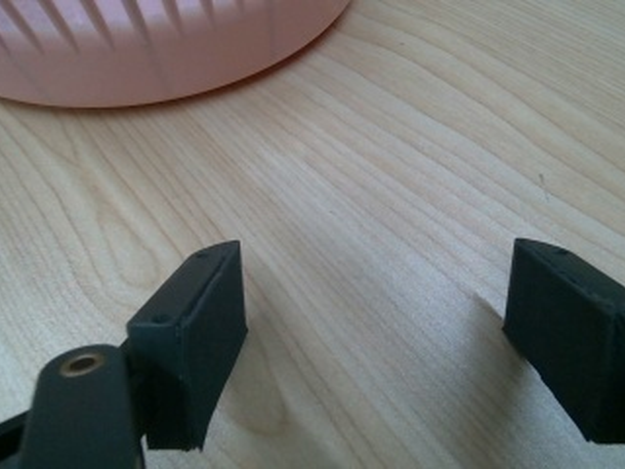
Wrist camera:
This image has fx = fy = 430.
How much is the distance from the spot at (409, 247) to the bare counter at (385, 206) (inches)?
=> Roughly 0.6in.
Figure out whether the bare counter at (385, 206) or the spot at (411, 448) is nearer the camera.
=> That would be the spot at (411, 448).
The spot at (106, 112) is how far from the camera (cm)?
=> I'd say 14.6cm.
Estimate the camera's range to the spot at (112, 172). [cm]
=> Around 13.3cm.
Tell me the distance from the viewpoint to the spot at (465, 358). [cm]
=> It's roughly 9.9cm from the lens.
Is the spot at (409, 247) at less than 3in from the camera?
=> No.
